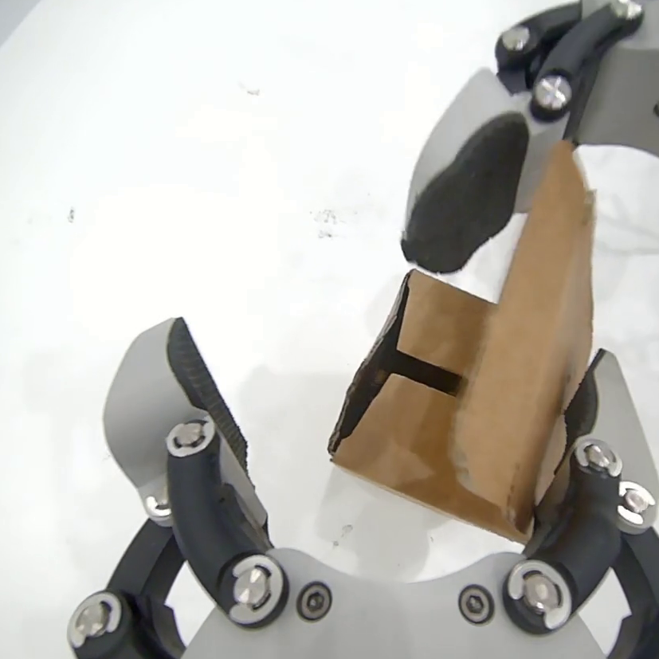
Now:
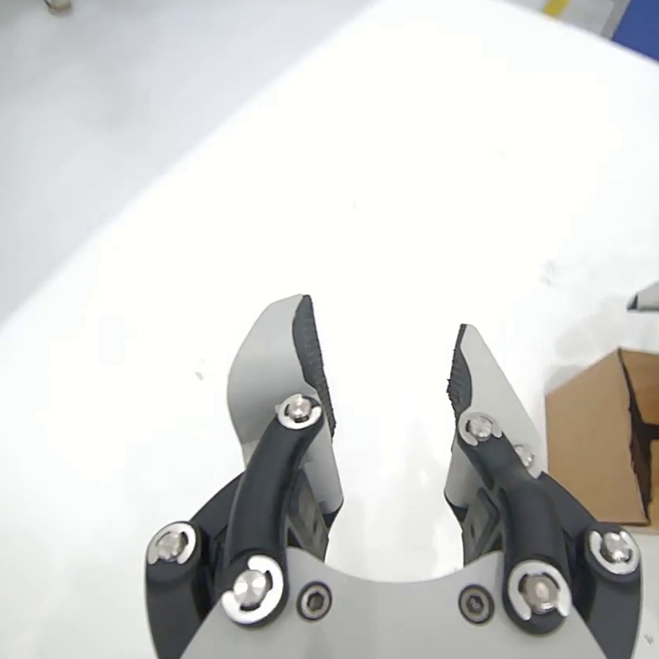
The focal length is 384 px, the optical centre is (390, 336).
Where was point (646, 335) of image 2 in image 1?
hidden
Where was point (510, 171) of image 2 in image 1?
[266, 113]
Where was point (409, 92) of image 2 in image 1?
[129, 50]
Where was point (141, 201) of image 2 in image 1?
out of view
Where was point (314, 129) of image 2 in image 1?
[13, 135]
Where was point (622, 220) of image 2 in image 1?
[408, 133]
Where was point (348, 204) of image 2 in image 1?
[66, 217]
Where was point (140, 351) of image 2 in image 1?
out of view
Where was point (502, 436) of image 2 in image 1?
moved
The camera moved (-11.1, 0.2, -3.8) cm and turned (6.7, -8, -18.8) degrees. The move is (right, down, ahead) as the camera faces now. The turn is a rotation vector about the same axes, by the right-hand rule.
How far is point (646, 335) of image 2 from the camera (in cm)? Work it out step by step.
Same point in image 1: hidden, so can't triangulate
Depth by eye ~ 28.9 cm
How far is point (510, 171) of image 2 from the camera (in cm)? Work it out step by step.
Same point in image 1: (266, 113)
Lens distortion: small
Without the rotation = (266, 113) rotated by (-6.7, 8, 18.8) degrees = (392, 156)
Parallax in x = 392 - 510 = -118 px
Pixels from centre = 392 - 390 = 2 px
Depth = (focal length * move right - pixels from centre * move ahead) / parallax = (384 * (-11.1) - 2 * (-3.8)) / (-118) = (-4262.4 - (-7.6)) / (-118) = -4254.8 / (-118) = 36.1 cm
